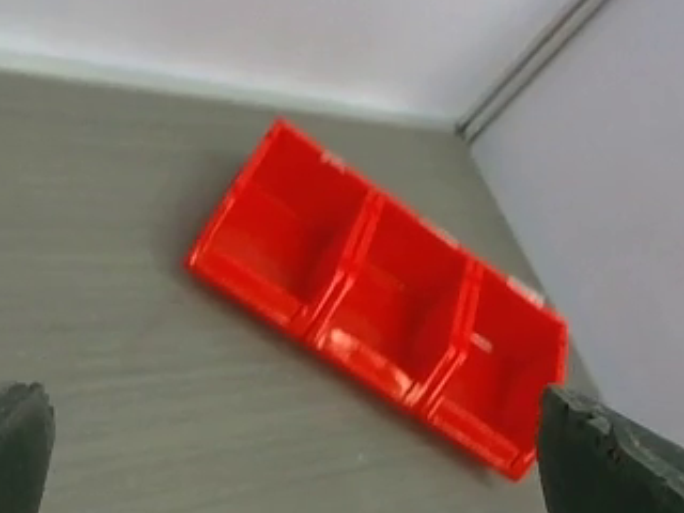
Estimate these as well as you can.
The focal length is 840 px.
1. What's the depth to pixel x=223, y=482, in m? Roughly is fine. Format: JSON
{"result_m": 0.62}
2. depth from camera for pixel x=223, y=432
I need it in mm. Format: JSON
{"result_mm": 650}
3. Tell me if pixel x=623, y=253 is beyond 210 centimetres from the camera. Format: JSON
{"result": false}
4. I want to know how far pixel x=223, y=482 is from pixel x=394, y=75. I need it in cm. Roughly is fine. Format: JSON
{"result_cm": 59}
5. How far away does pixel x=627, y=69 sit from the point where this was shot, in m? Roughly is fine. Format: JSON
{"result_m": 1.01}
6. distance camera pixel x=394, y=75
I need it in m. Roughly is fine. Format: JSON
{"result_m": 1.04}
